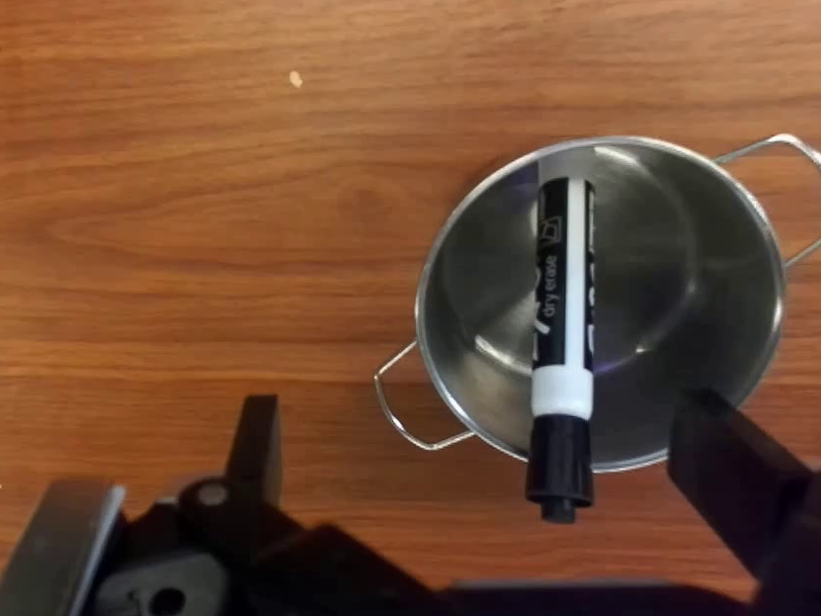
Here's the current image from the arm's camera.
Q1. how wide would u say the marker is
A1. 0.016 meters

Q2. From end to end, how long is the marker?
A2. 0.109 meters

